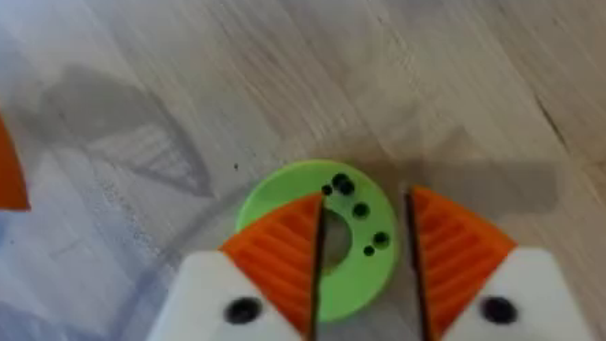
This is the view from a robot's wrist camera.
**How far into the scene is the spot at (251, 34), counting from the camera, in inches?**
11.4

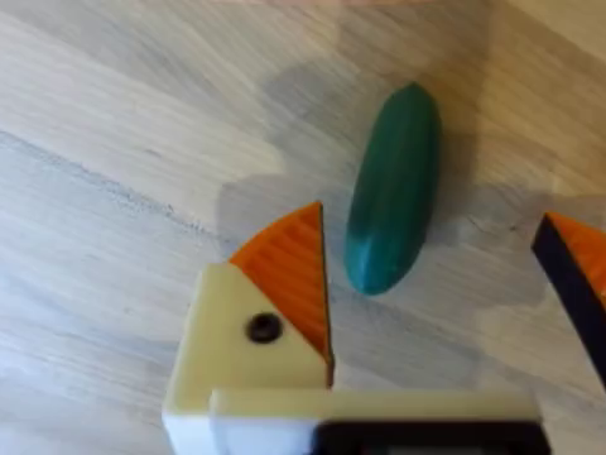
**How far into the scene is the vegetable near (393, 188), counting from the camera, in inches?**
6.4

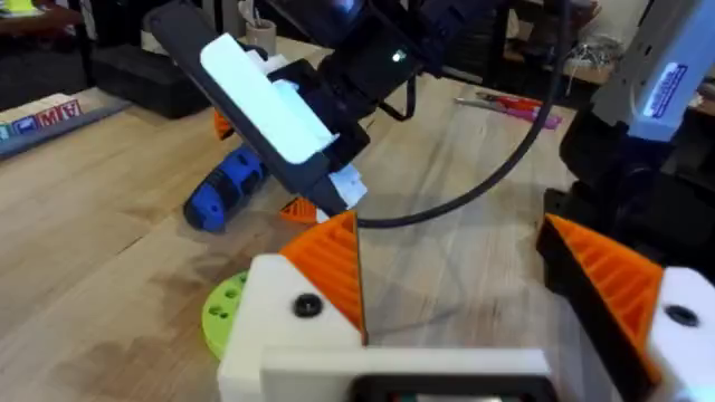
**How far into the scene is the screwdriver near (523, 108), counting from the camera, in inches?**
30.9

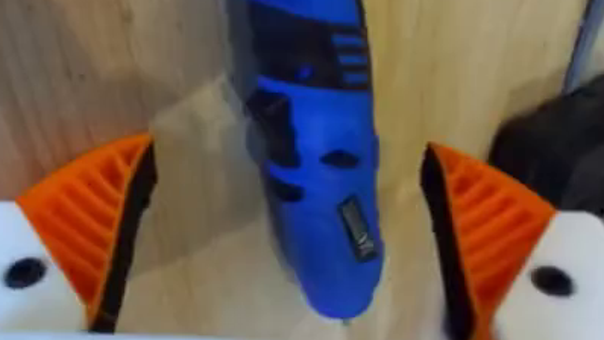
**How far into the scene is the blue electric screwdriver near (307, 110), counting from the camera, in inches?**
7.6

